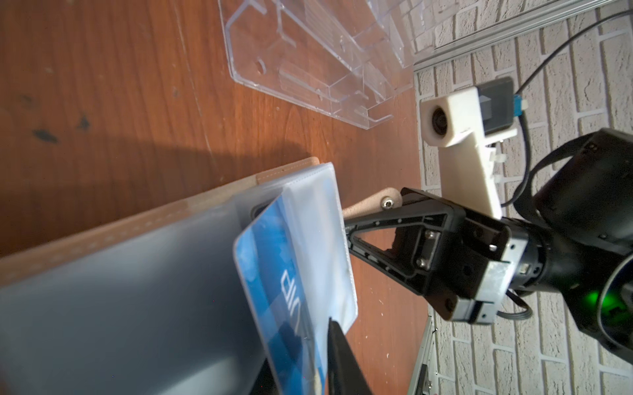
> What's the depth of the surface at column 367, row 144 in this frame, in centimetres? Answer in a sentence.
The camera depth at the surface at column 367, row 144 is 26.4 centimeters.
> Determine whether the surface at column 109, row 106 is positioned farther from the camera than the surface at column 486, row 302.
no
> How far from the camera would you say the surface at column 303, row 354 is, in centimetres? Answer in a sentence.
From the viewpoint of this photo, the surface at column 303, row 354 is 7.4 centimeters away.
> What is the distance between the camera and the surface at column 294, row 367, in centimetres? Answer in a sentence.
Measured from the camera, the surface at column 294, row 367 is 6.5 centimeters away.
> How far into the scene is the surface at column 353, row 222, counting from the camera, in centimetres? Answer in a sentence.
From the viewpoint of this photo, the surface at column 353, row 222 is 16.4 centimeters away.
